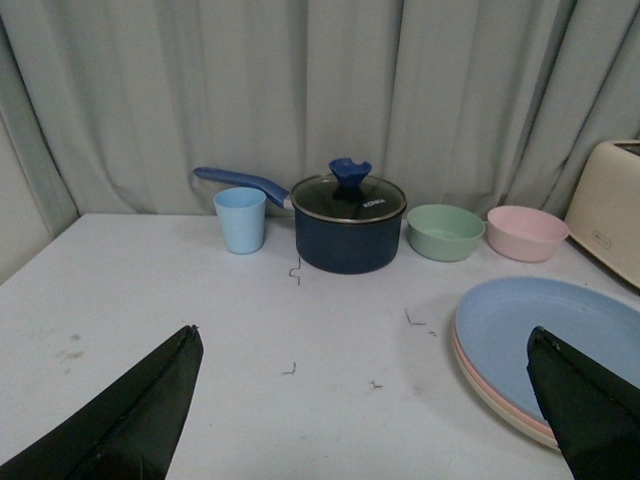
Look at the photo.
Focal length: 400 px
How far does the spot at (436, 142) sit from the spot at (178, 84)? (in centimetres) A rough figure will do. 39 centimetres
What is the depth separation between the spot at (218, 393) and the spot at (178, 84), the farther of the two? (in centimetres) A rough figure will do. 18 centimetres
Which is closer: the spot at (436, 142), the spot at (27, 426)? the spot at (27, 426)
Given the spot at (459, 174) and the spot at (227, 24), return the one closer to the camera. the spot at (227, 24)
